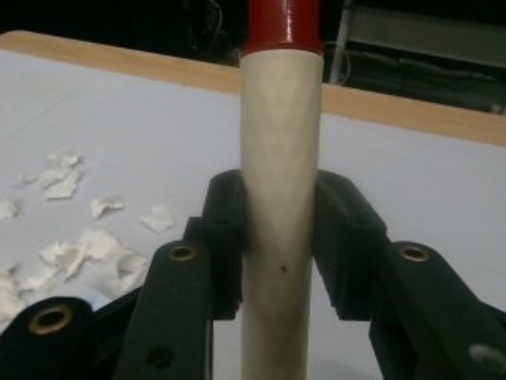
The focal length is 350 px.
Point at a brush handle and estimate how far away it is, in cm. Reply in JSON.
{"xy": [280, 182], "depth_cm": 9.1}
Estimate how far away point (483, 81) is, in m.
1.77
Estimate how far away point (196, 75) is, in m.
0.47
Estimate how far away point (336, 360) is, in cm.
19.8
